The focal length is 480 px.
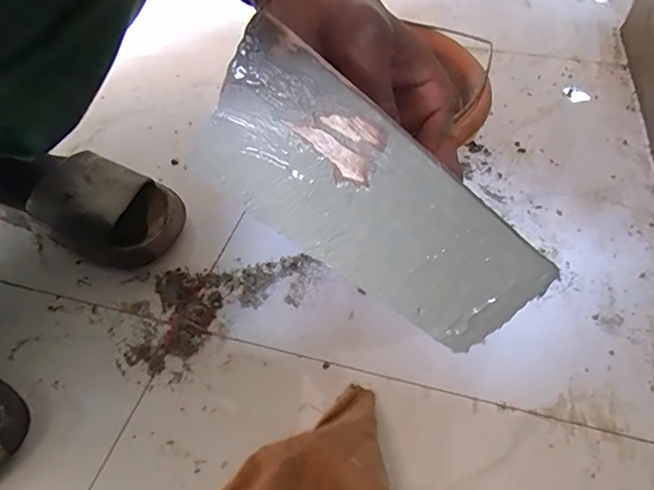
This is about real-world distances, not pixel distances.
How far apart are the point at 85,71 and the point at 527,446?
1.643 feet

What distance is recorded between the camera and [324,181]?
20.4 cm

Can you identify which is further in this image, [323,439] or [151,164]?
[151,164]

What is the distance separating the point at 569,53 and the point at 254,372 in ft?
2.55

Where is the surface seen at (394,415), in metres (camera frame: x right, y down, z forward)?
(0.060, 0.150, 0.430)

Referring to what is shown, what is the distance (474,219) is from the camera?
18.9cm

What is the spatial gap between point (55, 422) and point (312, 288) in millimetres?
261

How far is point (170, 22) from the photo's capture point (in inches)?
34.47

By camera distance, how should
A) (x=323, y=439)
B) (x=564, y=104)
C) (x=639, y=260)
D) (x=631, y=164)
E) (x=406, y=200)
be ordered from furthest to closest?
(x=564, y=104), (x=631, y=164), (x=639, y=260), (x=323, y=439), (x=406, y=200)

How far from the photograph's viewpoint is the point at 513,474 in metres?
0.40

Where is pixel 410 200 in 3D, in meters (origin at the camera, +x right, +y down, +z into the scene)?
(0.034, -0.018, 0.195)

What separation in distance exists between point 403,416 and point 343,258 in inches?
10.31

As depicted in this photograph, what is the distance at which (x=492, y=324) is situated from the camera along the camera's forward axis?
20.9 cm

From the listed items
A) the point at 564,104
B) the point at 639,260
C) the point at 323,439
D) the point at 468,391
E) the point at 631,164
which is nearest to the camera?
the point at 323,439

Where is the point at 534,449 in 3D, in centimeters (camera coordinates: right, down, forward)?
(17.7, 17.3, 40.8)

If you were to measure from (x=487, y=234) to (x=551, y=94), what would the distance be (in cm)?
65.8

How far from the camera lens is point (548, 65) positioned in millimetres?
788

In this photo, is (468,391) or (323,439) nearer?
(323,439)

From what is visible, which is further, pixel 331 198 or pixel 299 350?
pixel 299 350

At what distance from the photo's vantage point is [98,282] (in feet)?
1.78

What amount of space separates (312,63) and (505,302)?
0.408ft

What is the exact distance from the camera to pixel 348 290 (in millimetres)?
512

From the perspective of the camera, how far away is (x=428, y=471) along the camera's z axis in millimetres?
400
